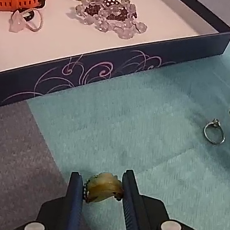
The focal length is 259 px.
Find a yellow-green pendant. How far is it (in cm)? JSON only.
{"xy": [102, 186], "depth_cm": 12.0}
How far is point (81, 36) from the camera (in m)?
0.231
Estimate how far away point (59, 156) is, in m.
0.154
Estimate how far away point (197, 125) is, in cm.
18.6
